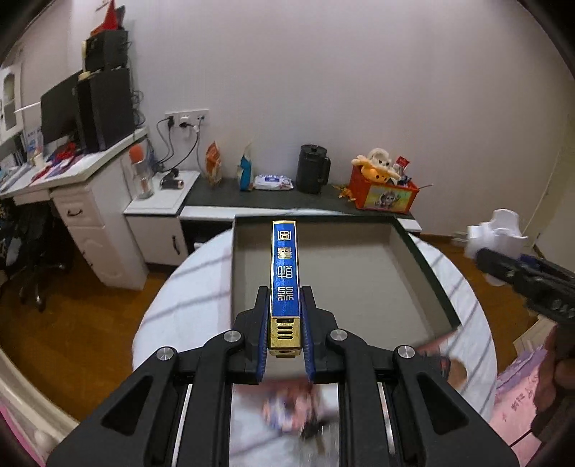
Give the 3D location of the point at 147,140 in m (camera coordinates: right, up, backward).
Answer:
(-0.739, 0.523, -0.968)

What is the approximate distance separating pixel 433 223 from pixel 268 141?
134.3 centimetres

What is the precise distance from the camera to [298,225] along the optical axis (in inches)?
13.68

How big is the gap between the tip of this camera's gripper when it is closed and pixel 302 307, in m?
0.028

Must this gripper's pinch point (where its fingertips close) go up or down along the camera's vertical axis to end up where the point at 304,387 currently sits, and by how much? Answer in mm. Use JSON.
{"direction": "down", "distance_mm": 120}

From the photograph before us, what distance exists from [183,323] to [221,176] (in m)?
0.996

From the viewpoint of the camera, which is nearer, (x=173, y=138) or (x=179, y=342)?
(x=179, y=342)

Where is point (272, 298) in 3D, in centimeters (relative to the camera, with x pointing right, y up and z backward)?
(-0.5, -3.2, -11.0)

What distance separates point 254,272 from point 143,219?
0.822m

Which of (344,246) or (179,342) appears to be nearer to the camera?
(179,342)

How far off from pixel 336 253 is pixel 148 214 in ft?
2.782

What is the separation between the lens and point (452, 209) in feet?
4.334

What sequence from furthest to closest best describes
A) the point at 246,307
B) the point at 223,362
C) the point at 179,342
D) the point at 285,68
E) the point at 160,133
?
the point at 160,133 > the point at 285,68 > the point at 246,307 > the point at 179,342 > the point at 223,362

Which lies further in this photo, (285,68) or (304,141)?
(304,141)

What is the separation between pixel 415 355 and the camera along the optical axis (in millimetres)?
59

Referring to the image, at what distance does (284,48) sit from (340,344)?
110.8cm

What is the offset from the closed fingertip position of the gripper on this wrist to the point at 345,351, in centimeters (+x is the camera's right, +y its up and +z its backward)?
(2.2, -0.5, 6.4)

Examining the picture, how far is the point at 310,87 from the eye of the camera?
2.843 ft

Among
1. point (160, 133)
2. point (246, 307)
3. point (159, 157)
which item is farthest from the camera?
point (159, 157)

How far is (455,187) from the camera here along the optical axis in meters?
1.193

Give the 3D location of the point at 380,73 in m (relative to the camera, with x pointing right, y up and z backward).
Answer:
(0.480, 0.795, -0.790)

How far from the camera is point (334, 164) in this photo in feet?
3.713

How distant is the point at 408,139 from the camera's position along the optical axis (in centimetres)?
101.4

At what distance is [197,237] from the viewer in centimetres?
97.6

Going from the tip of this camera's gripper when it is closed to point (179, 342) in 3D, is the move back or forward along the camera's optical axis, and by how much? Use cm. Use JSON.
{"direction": "forward", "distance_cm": 9.1}

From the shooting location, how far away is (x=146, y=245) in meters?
0.984

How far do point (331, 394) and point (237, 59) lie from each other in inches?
45.54
